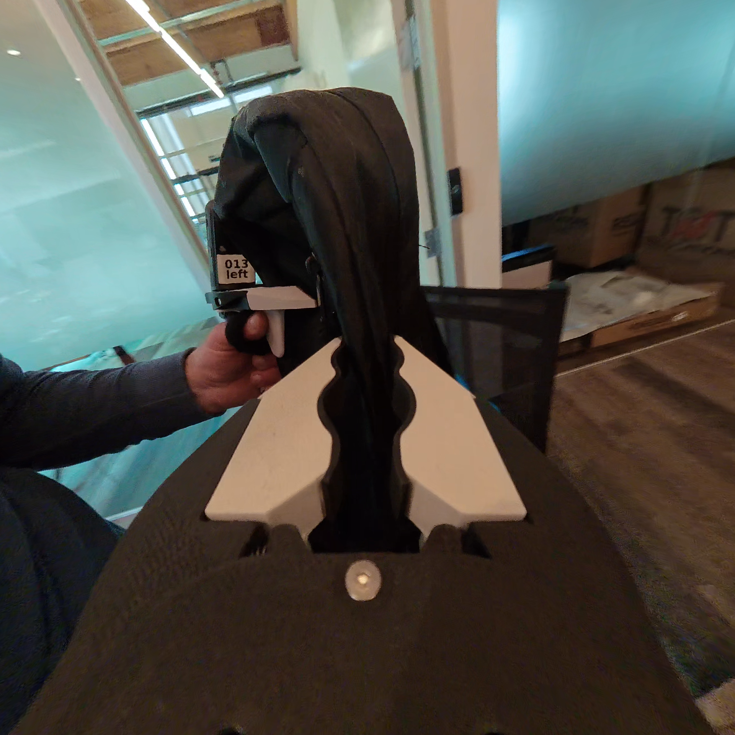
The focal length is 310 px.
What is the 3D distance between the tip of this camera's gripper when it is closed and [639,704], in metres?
0.132

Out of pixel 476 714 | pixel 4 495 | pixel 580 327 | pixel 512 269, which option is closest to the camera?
pixel 476 714

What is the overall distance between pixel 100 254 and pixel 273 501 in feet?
4.568

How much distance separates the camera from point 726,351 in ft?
5.396

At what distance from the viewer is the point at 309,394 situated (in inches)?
3.74

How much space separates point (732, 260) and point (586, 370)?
3.677ft

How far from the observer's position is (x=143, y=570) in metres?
0.054

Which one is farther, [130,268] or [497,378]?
[130,268]

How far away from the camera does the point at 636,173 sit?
1.270m

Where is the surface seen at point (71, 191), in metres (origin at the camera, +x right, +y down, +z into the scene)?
(-0.909, -0.541, 0.947)

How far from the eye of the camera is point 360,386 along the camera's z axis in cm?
12.8

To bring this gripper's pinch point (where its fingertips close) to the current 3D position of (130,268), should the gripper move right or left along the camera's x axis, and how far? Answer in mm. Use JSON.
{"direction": "left", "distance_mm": 840}

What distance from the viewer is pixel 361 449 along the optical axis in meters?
0.141

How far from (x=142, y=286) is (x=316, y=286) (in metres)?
1.249

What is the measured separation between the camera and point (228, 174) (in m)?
0.152

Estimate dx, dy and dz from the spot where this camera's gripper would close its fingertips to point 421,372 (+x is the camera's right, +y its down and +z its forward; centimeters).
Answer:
(1.8, 1.6, -4.7)

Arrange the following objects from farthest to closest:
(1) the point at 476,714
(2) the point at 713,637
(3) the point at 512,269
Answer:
(3) the point at 512,269, (2) the point at 713,637, (1) the point at 476,714

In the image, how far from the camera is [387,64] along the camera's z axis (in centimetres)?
113.0

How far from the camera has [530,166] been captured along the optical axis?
46.47 inches

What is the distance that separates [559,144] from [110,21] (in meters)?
4.906

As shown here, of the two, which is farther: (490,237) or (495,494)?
(490,237)

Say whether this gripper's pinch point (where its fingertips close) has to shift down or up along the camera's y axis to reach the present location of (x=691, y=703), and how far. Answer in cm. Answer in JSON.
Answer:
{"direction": "down", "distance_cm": 6.0}

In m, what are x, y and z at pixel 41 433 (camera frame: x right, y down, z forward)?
(-0.328, 0.066, 0.311)

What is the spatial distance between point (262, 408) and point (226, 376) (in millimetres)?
242

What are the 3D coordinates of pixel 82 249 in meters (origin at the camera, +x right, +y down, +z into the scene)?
(-0.954, -0.396, 1.033)

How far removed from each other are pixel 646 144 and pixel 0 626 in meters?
1.965
